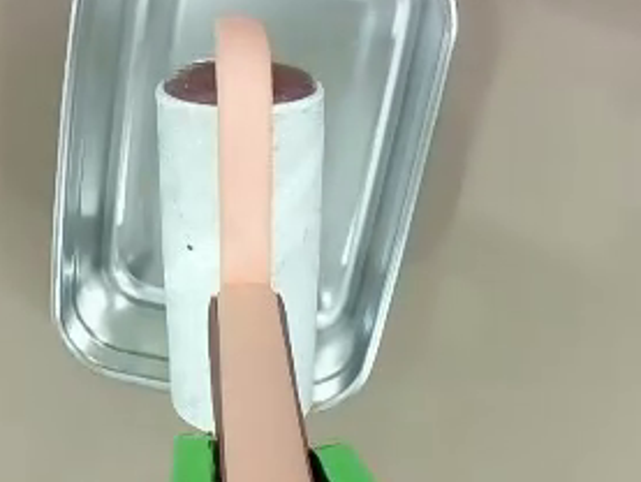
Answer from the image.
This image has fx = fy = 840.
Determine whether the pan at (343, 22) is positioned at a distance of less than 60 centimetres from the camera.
Yes

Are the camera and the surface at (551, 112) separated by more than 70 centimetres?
No

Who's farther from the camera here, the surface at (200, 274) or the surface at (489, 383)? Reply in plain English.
The surface at (489, 383) is deeper.

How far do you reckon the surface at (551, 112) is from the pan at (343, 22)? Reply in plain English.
~9.2 centimetres

